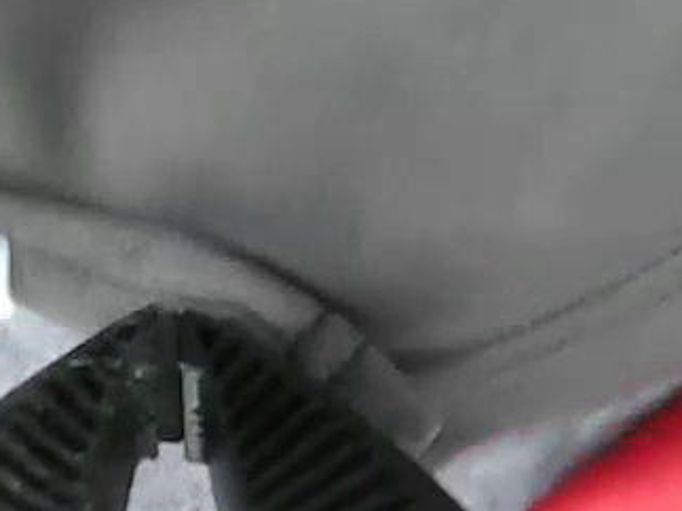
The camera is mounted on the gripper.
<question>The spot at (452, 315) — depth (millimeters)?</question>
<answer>148 millimeters.</answer>
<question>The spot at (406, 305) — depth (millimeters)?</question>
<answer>148 millimeters.</answer>
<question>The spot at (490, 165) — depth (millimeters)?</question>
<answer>132 millimeters.</answer>
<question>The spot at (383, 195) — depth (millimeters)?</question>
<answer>136 millimeters.</answer>
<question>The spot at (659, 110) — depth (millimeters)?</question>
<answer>128 millimeters.</answer>
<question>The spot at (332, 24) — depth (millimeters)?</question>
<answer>123 millimeters.</answer>
